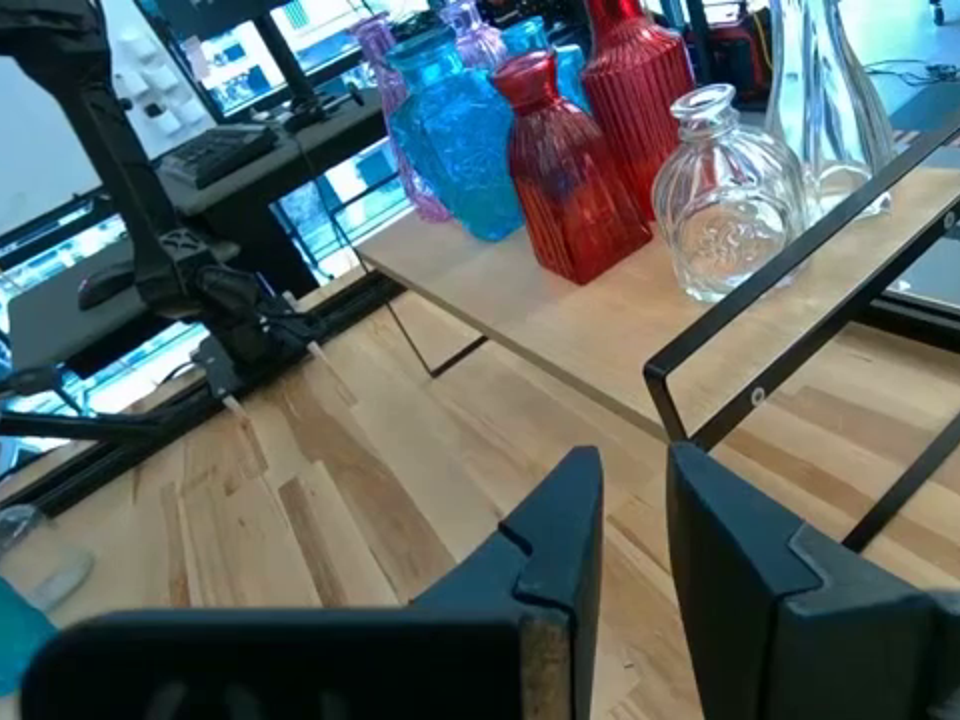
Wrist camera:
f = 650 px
Need the red vase at [587, 229]'s length.
A) 11.3cm
B) 5.4cm
C) 16.2cm
D) 7.8cm

A) 11.3cm

